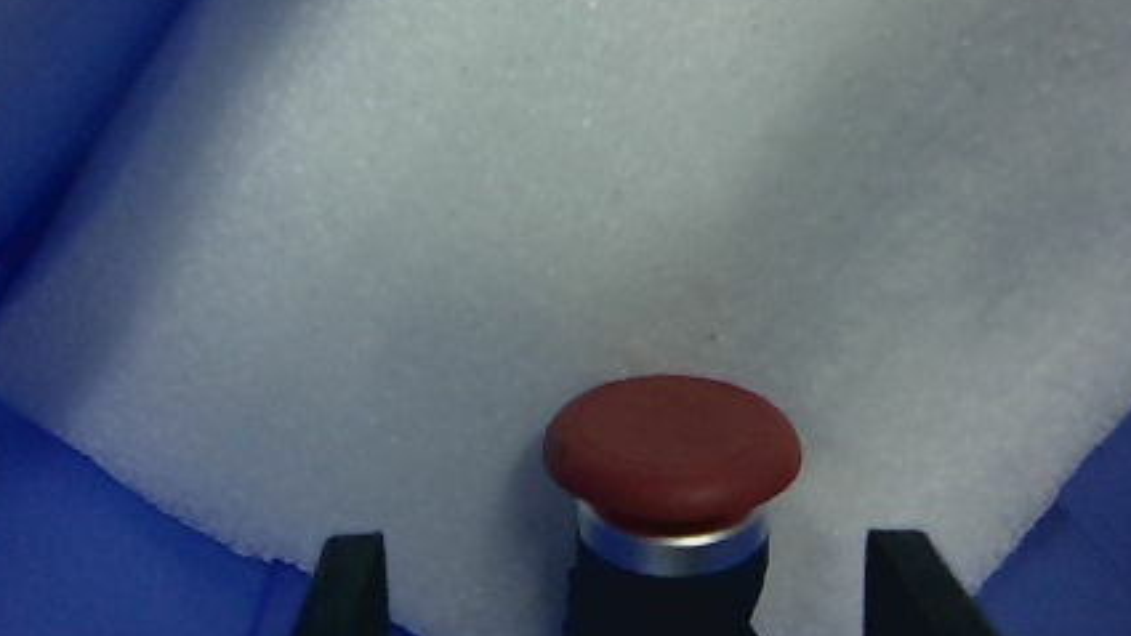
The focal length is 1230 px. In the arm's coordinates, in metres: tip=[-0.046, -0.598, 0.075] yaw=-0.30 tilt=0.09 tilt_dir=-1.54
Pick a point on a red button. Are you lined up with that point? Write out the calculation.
Red button: at (671, 451)
Spot straight below the gripper: (608, 521)
Offset right in the image ≈ 0.010 m
Offset up in the image ≈ 0.009 m
Image right, in the arm's axes = (cos(yaw), sin(yaw)) = (cos(-0.30), sin(-0.30)) = (0.955, -0.296)
Image up, in the arm's axes = (-sin(yaw), cos(yaw)) = (0.296, 0.955)
Move = offset right · image right + offset up · image up = 0.010 · (0.955, -0.296) + 0.009 · (0.296, 0.955) = (0.012, 0.006) m
Goal = tip + move = (-0.046, -0.598) + (0.012, 0.006) = (-0.034, -0.592) m
Length of the move = √(0.012² + 0.006²) = 0.013 m
Lined up (within 0.02 m)? 0.013 < 0.02, so yes
